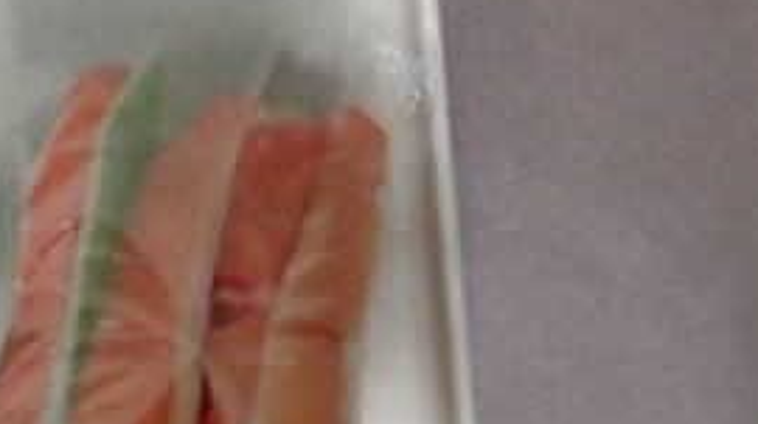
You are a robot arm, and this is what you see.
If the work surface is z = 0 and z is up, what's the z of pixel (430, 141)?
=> Roughly 0.0 cm.
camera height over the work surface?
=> Roughly 21.0 cm.
